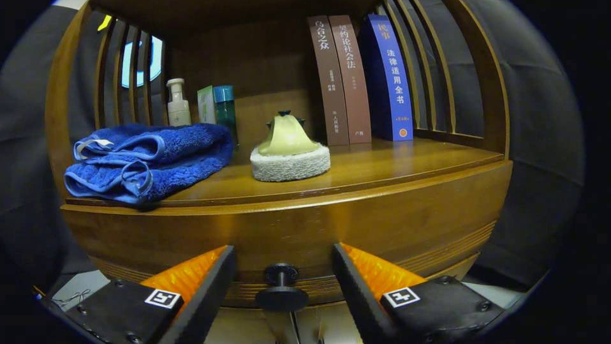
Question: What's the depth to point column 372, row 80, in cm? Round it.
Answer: The depth is 33 cm.

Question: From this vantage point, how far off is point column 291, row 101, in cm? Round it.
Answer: 45 cm, roughly.

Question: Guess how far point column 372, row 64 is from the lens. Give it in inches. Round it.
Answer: Around 12 in.

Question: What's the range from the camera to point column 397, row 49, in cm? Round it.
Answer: 27 cm or so.

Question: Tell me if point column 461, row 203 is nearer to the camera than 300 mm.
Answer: yes

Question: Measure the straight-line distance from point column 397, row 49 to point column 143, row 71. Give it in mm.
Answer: Just about 488 mm.

